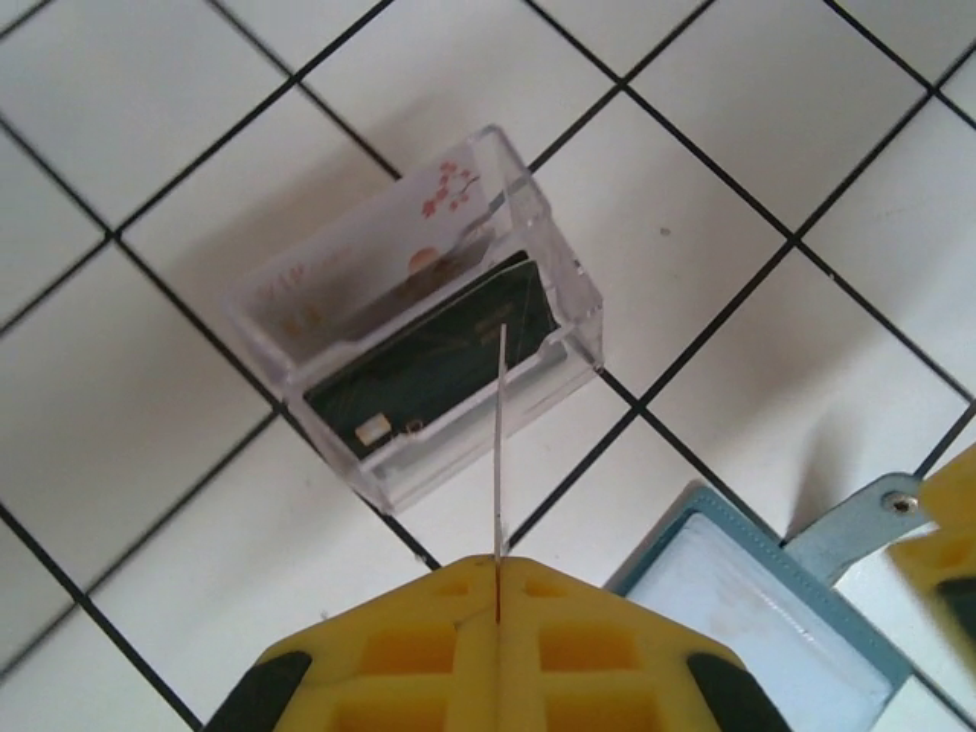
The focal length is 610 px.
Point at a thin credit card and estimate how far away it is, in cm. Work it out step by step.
Pixel: (432, 365)
Edges: (333, 431), (544, 291)
Span in pixels = √((544 − 333)² + (431 − 291)²) = 253 px
True span ≈ 8.5 cm
Distance = focal length × true span / span in pixels = 610 × 8.5 / 253 = 20.5 cm
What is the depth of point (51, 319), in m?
0.24
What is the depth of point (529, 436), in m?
0.24
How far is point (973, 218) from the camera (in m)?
0.26
